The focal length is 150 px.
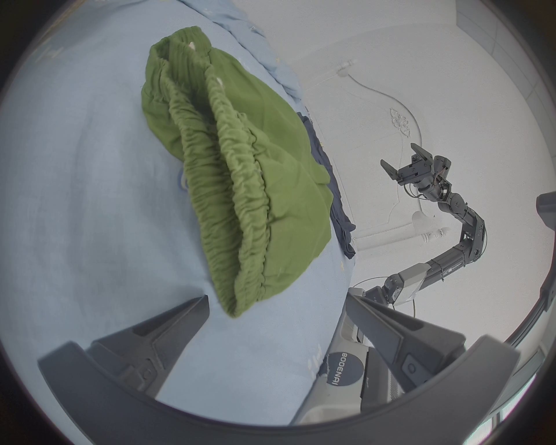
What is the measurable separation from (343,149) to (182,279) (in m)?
1.05

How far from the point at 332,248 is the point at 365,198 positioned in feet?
1.95

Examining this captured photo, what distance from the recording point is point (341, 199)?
2.908 ft

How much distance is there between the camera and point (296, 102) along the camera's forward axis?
0.69 m

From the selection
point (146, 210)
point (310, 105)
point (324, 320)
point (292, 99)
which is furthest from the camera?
point (310, 105)

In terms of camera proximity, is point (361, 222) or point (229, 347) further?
point (361, 222)

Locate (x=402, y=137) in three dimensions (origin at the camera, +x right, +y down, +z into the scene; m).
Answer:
(0.744, -0.512, 0.662)

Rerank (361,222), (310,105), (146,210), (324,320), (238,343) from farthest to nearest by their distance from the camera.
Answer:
(310,105) → (361,222) → (324,320) → (238,343) → (146,210)

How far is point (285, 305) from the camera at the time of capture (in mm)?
158

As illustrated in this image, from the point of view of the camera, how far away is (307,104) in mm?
985

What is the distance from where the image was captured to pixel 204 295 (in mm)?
86

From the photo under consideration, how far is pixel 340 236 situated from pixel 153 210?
1.693ft

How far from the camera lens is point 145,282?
6.3 centimetres

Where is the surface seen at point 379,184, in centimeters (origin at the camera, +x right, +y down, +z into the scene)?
(59.1, -22.6, 76.4)

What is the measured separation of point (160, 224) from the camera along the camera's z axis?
79mm

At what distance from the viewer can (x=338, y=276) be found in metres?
0.39

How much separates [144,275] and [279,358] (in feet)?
0.47

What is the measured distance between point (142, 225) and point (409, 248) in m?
1.01

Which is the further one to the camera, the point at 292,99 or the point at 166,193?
the point at 292,99

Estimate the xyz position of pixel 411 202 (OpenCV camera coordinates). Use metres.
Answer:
(0.753, -0.118, 0.668)

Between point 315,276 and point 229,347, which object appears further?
point 315,276

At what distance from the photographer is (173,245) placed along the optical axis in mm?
83

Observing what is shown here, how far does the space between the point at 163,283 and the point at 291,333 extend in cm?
14.6
